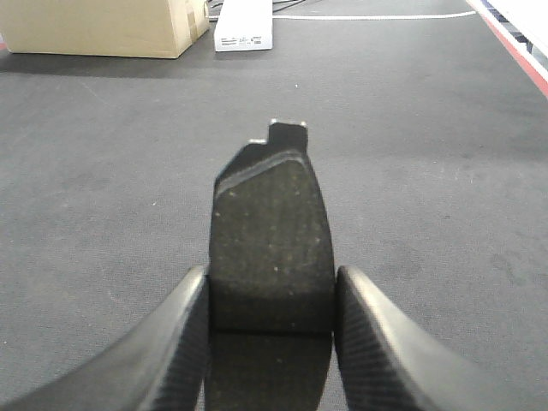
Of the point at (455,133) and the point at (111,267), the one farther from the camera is the point at (455,133).
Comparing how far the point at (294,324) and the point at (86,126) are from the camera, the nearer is the point at (294,324).
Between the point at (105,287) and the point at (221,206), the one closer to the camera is the point at (221,206).
